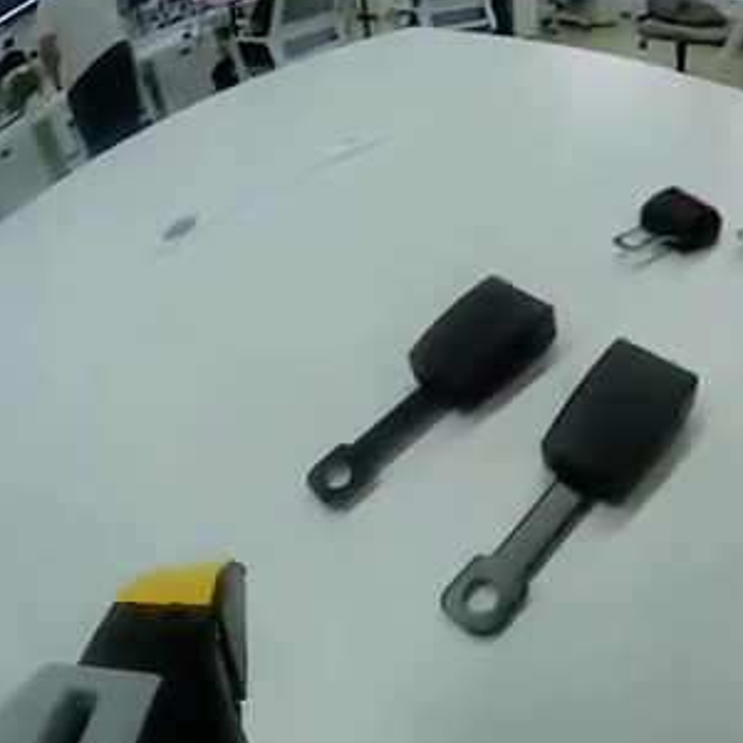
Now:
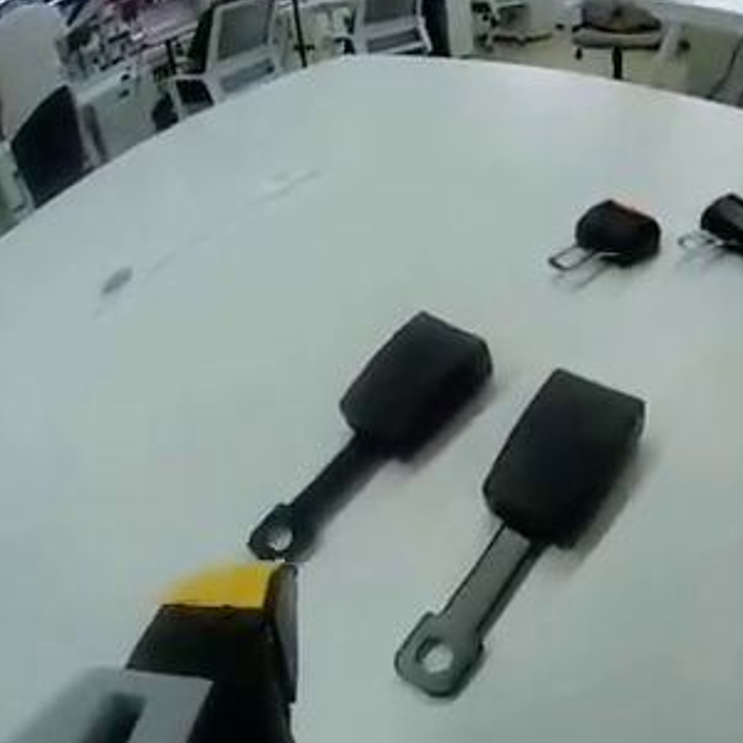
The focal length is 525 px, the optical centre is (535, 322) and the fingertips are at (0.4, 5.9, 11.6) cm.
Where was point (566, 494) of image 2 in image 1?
[619, 455]
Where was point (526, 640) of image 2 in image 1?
[570, 588]
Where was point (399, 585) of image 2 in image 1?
[453, 526]
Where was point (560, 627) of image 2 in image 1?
[605, 580]
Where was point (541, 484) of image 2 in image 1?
[596, 444]
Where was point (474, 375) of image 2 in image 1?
[538, 338]
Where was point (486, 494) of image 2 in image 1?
[543, 449]
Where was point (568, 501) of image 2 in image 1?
[620, 462]
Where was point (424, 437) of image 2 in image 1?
[487, 391]
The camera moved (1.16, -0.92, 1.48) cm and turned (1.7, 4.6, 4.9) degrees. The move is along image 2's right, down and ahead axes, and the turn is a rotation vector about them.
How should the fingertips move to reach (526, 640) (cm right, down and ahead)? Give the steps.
In image 1: (570, 588)
Lens distortion: too large to triangulate
Depth by eye ≈ 17.5 cm
Right of the camera ≈ -0.4 cm
Down from the camera ≈ 12.2 cm
From the fingertips = (right, down, depth) - fingertips = (-0.4, 12.2, 17.5) - (0.4, 5.9, 11.6) = (-0.8, 6.3, 5.9) cm
Between the fingers? no
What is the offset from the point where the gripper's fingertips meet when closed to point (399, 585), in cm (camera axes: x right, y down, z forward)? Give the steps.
In image 1: (453, 526)
Lens distortion: too large to triangulate
Depth by eye ≈ 19.1 cm
Right of the camera ≈ -5.6 cm
Down from the camera ≈ 10.8 cm
From the fingertips = (right, down, depth) - fingertips = (-5.6, 10.8, 19.1) - (0.4, 5.9, 11.6) = (-6.0, 4.9, 7.5) cm
Between the fingers? no
